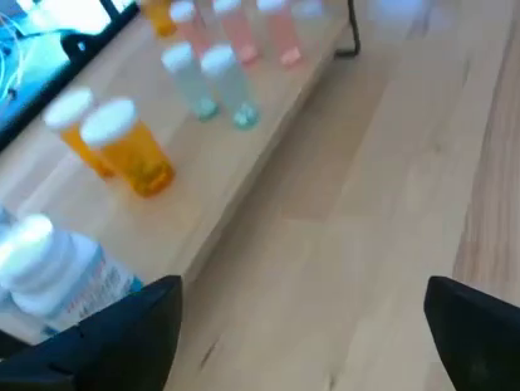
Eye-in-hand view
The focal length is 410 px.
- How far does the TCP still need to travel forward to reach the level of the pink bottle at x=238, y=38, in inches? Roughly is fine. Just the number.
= 13
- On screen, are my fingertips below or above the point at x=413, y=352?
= above
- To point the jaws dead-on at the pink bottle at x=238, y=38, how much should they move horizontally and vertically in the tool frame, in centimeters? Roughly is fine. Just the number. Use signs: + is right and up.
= -4, 10
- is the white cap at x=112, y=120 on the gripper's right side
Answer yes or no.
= no
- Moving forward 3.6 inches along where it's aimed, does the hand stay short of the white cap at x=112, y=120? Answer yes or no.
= yes
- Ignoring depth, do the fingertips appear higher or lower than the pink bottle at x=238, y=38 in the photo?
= lower
